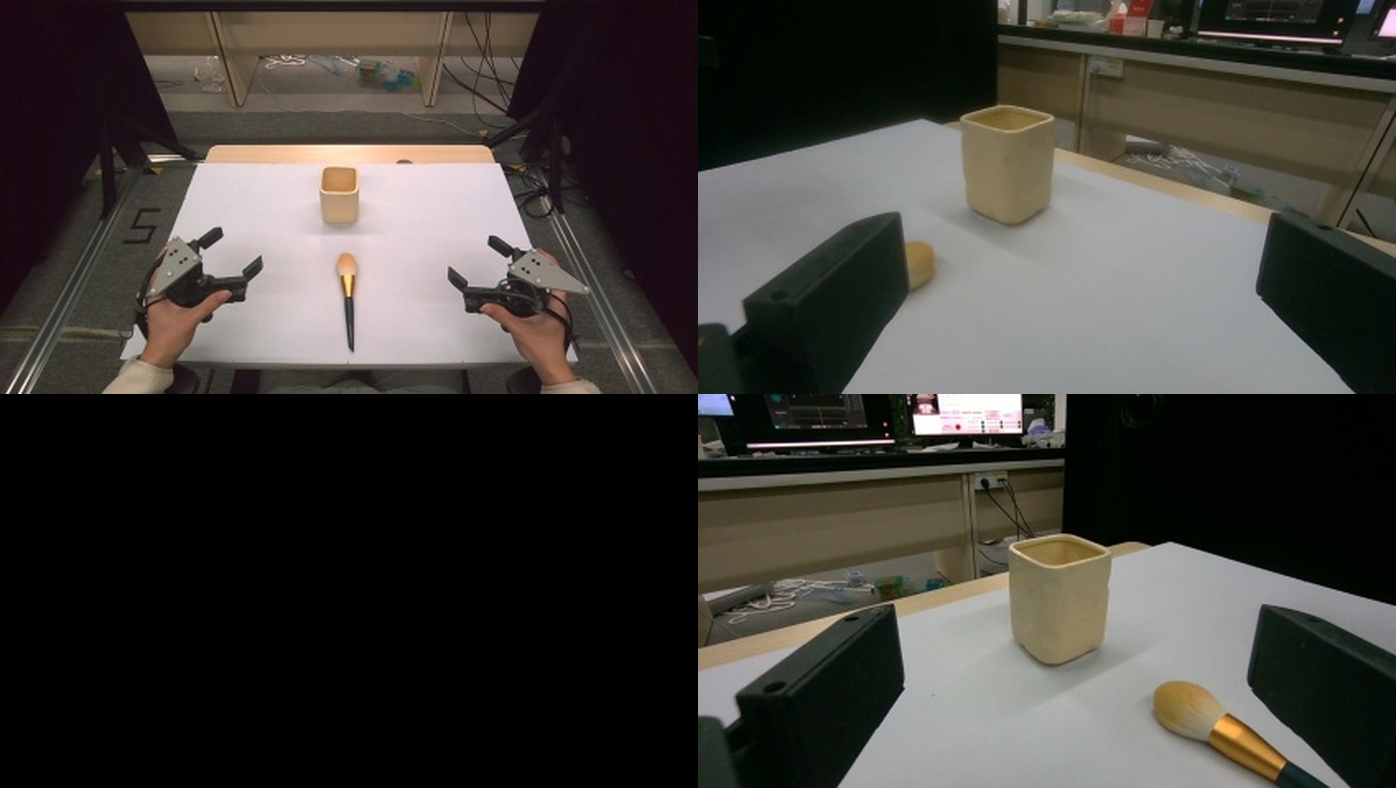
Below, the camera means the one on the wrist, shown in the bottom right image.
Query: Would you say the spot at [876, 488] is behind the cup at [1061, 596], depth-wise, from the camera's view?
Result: Yes
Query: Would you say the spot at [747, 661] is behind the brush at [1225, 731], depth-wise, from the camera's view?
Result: Yes
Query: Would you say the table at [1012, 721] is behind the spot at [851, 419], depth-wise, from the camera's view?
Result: No
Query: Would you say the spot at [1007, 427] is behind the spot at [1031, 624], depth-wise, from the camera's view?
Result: Yes
